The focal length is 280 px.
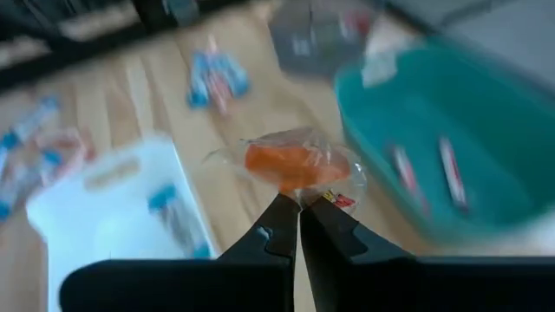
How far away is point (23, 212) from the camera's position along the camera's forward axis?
339 mm

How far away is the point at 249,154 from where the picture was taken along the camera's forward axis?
9.7 centimetres

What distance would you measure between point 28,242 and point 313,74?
405 millimetres

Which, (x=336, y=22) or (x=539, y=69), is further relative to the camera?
(x=539, y=69)

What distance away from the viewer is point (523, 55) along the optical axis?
5.065 ft

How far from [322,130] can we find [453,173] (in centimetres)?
15.0

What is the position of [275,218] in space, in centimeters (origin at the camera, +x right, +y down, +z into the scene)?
(0.0, 1.8, 7.7)

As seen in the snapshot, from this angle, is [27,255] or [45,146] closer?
[27,255]

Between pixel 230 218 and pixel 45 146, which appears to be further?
pixel 45 146

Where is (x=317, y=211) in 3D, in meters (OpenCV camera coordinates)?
(0.012, 0.017, 0.084)

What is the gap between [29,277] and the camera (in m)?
0.291

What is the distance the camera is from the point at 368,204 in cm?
29.3

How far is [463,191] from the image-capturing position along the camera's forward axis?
27.7 centimetres

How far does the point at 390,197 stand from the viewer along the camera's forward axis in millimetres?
289

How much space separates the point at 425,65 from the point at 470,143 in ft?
0.331

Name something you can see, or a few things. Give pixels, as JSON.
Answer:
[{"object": "clear wrapper", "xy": [295, 163]}]

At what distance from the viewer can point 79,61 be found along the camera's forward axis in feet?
1.665
